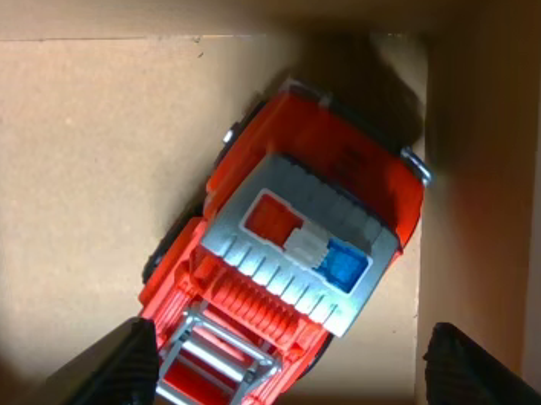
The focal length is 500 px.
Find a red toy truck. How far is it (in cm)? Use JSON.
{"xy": [265, 271], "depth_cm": 11.1}
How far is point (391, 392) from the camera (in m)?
0.189
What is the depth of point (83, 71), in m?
0.180
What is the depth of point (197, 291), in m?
0.123
